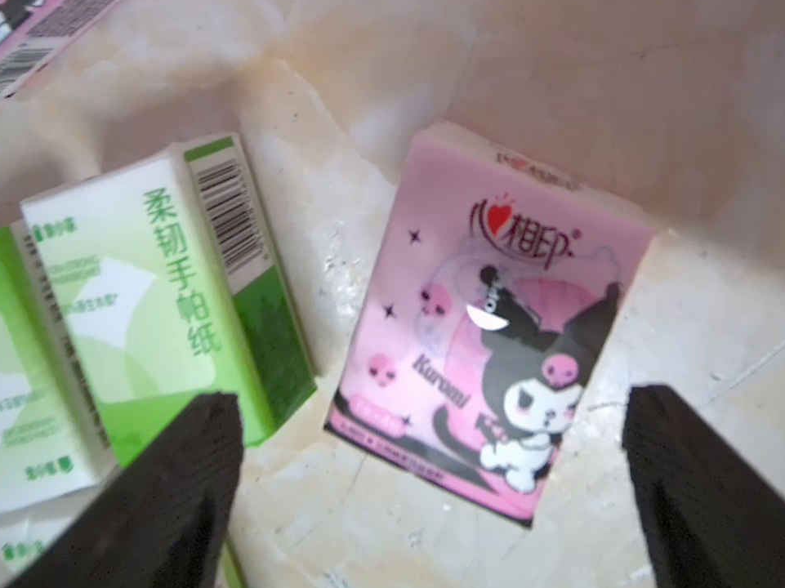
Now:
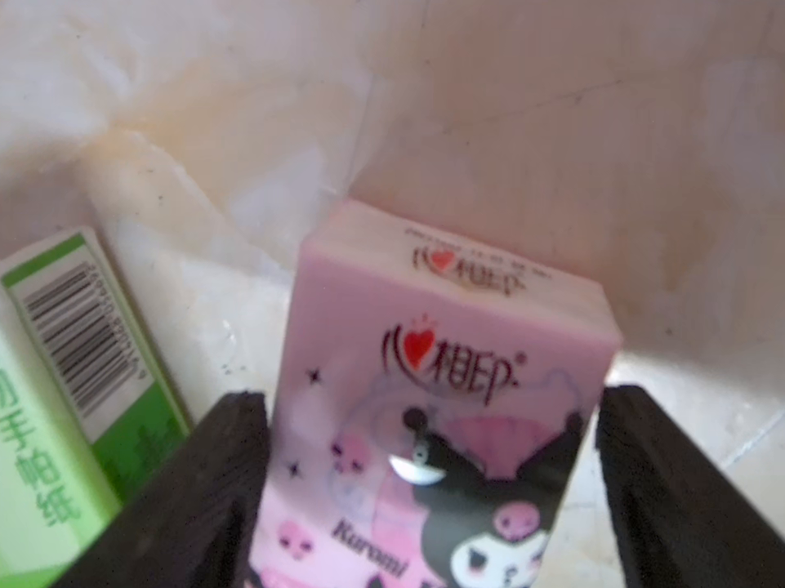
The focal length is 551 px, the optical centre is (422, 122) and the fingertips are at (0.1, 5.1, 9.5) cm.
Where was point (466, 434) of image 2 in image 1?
[527, 292]
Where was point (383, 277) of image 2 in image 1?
[476, 162]
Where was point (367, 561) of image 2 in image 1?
[437, 392]
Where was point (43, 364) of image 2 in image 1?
[206, 225]
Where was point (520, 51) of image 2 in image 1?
[598, 16]
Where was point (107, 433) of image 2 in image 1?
[241, 292]
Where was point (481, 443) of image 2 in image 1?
[539, 300]
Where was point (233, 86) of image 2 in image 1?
[365, 29]
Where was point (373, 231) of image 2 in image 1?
[469, 138]
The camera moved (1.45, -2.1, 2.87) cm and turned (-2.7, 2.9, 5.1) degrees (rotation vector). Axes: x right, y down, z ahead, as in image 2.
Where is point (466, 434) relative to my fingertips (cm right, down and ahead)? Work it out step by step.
Same point in image 1: (527, 292)
Lens distortion: small
Without the rotation = (527, 292) rotated by (2.7, -2.9, -5.1) degrees = (510, 254)
Shift in y = 254 - 434 = -180 px
Pixels from centre = 254 - 122 = 132 px
Depth = (focal length * move down - pixels from centre * move ahead) / shift = (551 * (-2.1) - 132 * 2.87) / (-180) = (-1157.1 - 378.84) / (-180) = -1535.94 / (-180) = 8.5 cm
Right of the camera: about 0.7 cm
Down from the camera: about 4.5 cm
Offset = (right, down, depth) - fingertips = (0.7, 4.5, 8.5) - (0.1, 5.1, 9.5) = (0.6, -0.6, -1.0) cm
Between the fingers? yes
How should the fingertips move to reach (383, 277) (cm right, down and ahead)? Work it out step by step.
Same point in image 1: (476, 162)
Lens distortion: small
Without the rotation = (476, 162) rotated by (2.7, -2.9, -5.1) degrees = (450, 132)
Shift in y = 132 - 277 = -145 px
Pixels from centre = 132 - 122 = 10 px
Depth = (focal length * move down - pixels from centre * move ahead) / shift = (551 * (-2.1) - 10 * 2.87) / (-145) = (-1157.1 - 28.7) / (-145) = -1185.8 / (-145) = 8.2 cm
Right of the camera: about -0.6 cm
Down from the camera: about 2.1 cm
Offset = (right, down, depth) - fingertips = (-0.6, 2.1, 8.2) - (0.1, 5.1, 9.5) = (-0.7, -3.0, -1.3) cm
Between the fingers? no
